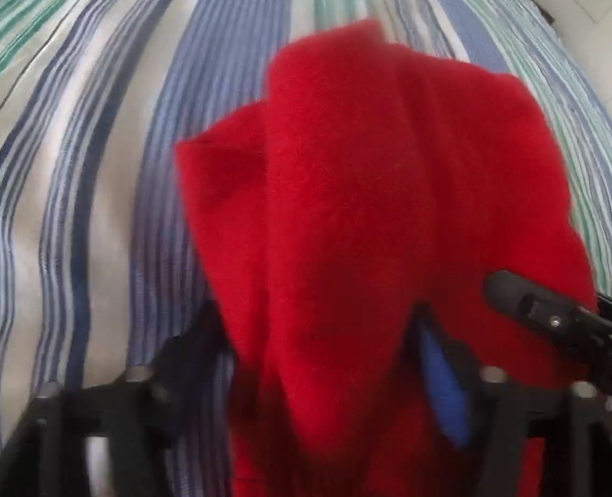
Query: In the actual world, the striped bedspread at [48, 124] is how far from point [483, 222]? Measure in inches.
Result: Roughly 6.7 inches in a straight line.
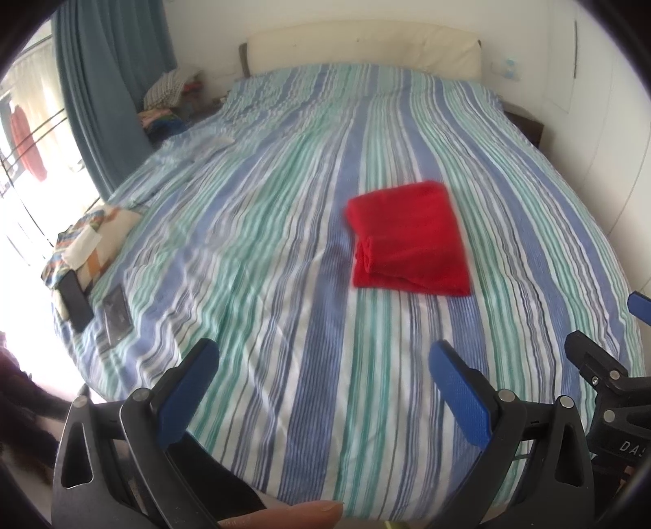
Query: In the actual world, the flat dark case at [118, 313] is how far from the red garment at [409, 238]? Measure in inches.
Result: Roughly 22.7 inches in a straight line.
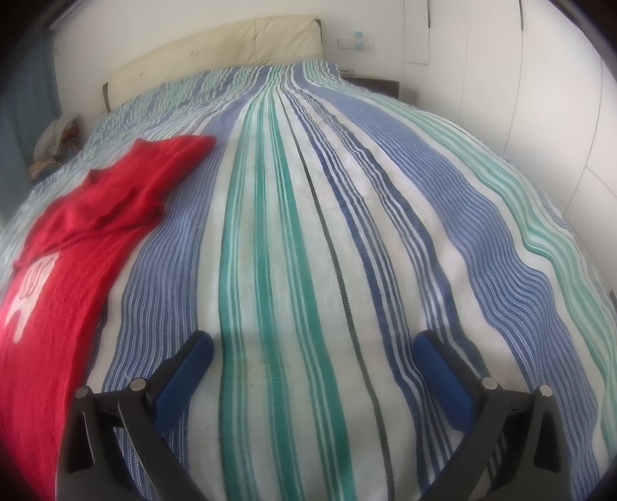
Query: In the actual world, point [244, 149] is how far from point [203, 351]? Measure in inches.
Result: Roughly 8.1 inches in a straight line.
